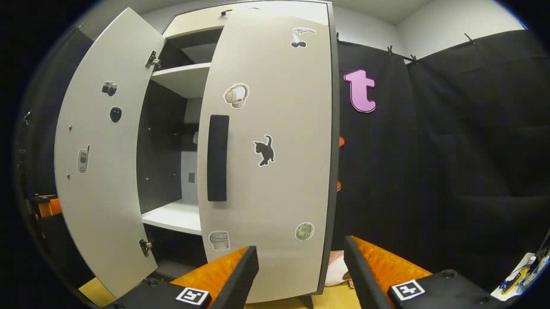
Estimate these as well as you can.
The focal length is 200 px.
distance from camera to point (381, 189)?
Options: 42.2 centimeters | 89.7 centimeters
89.7 centimeters

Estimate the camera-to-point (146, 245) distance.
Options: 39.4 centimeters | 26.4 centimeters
39.4 centimeters

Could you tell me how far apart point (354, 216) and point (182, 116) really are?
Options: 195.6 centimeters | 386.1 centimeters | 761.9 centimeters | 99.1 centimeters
99.1 centimeters

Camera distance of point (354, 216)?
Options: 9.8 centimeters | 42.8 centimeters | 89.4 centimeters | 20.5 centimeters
89.4 centimeters

